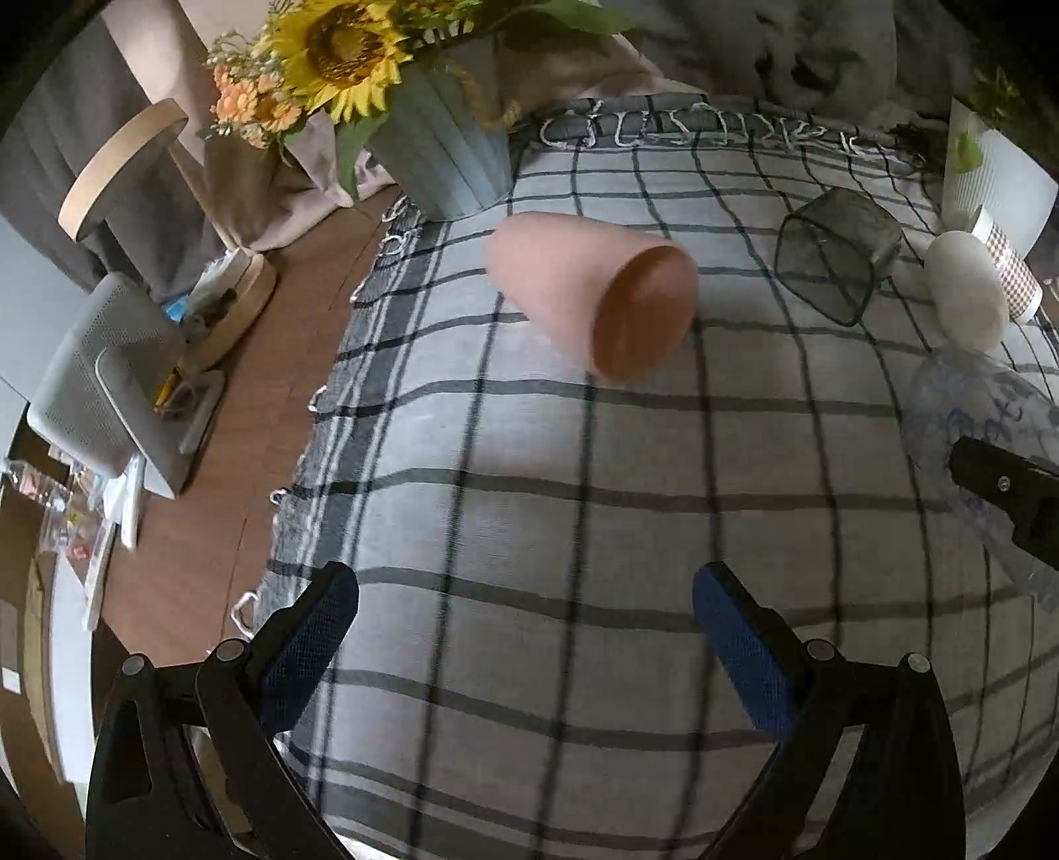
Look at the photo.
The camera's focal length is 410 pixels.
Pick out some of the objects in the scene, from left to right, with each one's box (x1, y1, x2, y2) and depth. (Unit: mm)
checkered tablecloth: [259, 97, 1059, 860], 156 mm
pink cup: [487, 212, 698, 380], 215 mm

